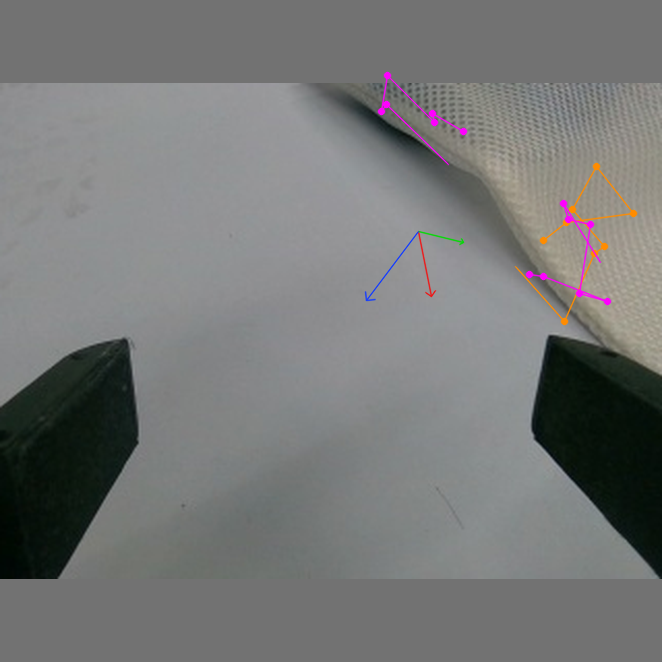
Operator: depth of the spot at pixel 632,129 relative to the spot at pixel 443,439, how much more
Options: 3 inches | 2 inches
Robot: 3 inches
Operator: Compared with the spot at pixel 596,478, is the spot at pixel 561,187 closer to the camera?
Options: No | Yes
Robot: No
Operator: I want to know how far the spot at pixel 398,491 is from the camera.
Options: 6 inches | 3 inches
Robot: 6 inches
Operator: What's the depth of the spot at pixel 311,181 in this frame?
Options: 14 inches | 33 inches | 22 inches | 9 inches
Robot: 9 inches
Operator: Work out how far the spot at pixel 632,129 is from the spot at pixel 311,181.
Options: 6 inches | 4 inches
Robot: 6 inches
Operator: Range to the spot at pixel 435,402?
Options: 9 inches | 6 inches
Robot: 6 inches
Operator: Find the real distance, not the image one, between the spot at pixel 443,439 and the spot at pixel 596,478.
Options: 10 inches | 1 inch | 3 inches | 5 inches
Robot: 3 inches
